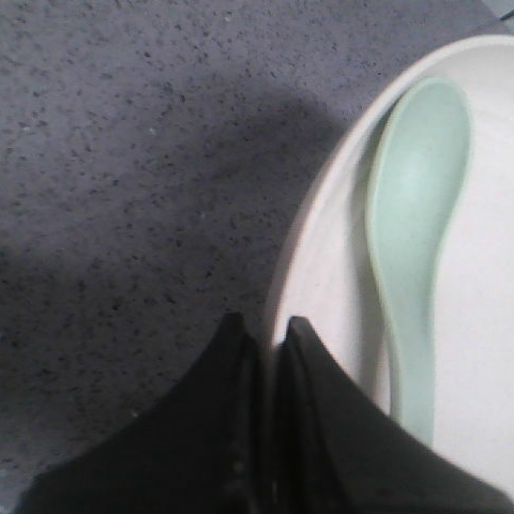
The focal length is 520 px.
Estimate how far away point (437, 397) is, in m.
0.184
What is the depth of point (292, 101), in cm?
30.7
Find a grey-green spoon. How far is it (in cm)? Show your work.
Pixel: (417, 225)
Endpoints: (391, 384), (430, 78)
Span in pixels = √((430 − 391)² + (384 − 78)²) = 308 px
Real span ≈ 9.8 cm
Distance from the camera = focal length × real span / span in pixels = 520 × 9.8 / 308 = 16.5 cm
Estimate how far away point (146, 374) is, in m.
0.213
